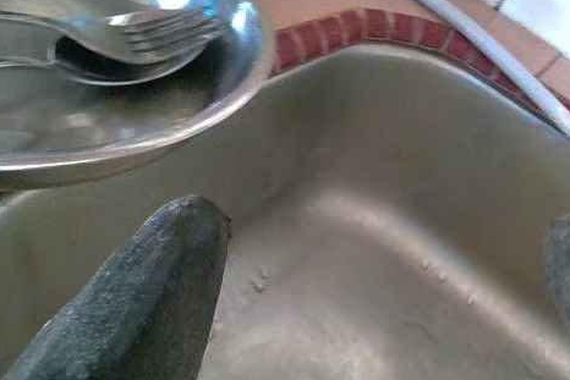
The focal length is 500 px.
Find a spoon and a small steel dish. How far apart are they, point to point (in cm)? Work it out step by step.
Spoon: at (69, 59), depth ≈ 17.4 cm
Small steel dish: at (26, 127), depth ≈ 16.2 cm
Offset in the image plane ≈ 2.7 cm
Depth offset = 17.4 − 16.2 = 1.2 cm
Straight-line distance = √(offset in the image plane² + depth offset²) = √(2.7² + 1.2²) = 3.0 cm
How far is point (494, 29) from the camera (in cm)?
34.1
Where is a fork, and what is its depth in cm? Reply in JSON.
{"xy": [151, 36], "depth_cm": 19.2}
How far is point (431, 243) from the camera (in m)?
0.370
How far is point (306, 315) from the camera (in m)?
0.333
